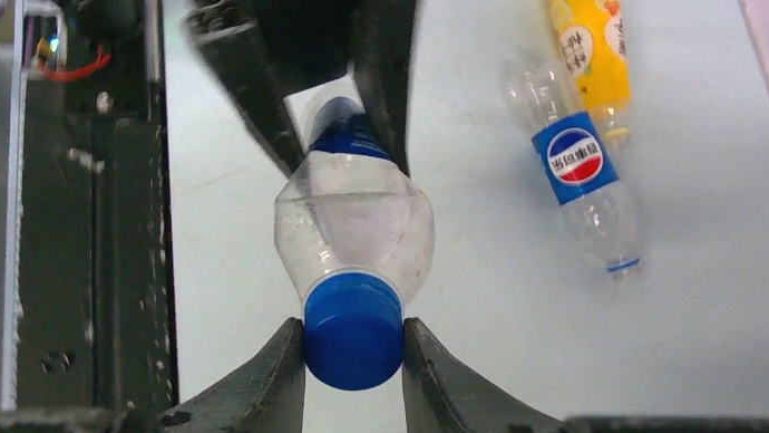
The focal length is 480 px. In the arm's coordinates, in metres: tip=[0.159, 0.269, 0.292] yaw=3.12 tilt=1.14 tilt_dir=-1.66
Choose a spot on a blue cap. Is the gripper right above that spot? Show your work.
Blue cap: at (353, 328)
Going straight down, the gripper lands at: (353, 326)
Gap right in the image ≈ -0.003 m
Gap up in the image ≈ -0.003 m
Image right, in the arm's axes = (cos(yaw), sin(yaw)) = (cos(3.12), sin(3.12)) = (-1.000, 0.022)
Image up, in the arm's axes = (-sin(yaw), cos(yaw)) = (-0.022, -1.000)
Move = gap right · image right + gap up · image up = -0.003 · (-1.000, 0.022) + (-0.003) · (-0.022, -1.000) = (0.003, 0.003) m
New position = tip + move = (0.159, 0.269) + (0.003, 0.003) = (0.162, 0.272) m
Length of the move = √(0.003² + 0.003²) = 0.004 m
Lined up (within 0.02 m)? 0.004 < 0.02, so yes
